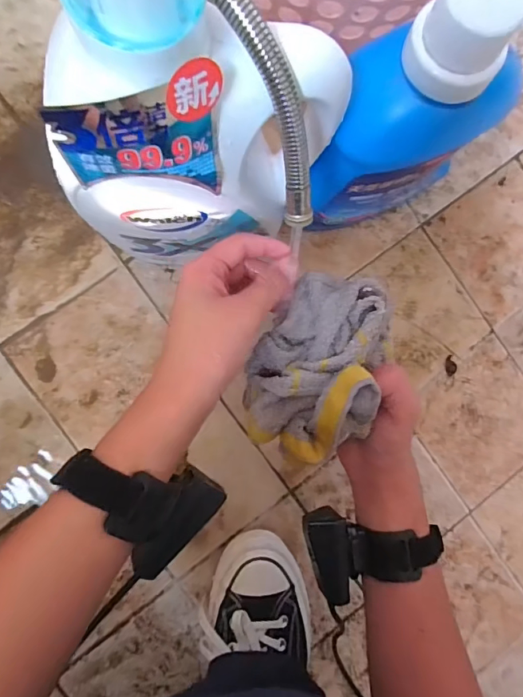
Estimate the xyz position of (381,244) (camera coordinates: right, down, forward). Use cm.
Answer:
(13.6, -11.8, 50.5)

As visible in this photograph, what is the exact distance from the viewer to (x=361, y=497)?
369 millimetres

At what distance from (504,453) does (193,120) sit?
1.635 feet

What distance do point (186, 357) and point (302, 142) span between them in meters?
0.14

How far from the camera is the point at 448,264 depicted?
51.5 cm

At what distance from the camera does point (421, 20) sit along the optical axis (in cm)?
26.3

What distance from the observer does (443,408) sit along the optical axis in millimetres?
511

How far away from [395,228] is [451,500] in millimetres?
315

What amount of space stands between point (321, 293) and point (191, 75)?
16.3 cm

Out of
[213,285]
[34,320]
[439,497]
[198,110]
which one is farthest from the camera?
[439,497]

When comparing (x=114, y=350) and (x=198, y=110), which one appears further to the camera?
(x=114, y=350)

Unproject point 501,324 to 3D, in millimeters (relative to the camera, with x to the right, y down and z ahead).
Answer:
(283, -28, 524)

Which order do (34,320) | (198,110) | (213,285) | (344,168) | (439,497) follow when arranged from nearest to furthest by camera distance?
1. (198,110)
2. (213,285)
3. (344,168)
4. (34,320)
5. (439,497)

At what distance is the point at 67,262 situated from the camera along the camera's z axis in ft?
1.52

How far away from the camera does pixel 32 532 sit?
229mm

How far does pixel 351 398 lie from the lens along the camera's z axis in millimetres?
287

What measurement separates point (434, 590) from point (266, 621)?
0.578ft

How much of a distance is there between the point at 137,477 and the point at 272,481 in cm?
25.9

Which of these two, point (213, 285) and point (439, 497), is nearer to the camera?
point (213, 285)

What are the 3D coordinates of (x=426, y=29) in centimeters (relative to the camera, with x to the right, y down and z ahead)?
(9.6, -18.5, 25.8)

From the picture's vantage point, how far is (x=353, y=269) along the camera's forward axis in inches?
19.78

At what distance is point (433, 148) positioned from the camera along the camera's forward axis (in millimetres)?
338

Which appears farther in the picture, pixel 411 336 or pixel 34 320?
pixel 411 336
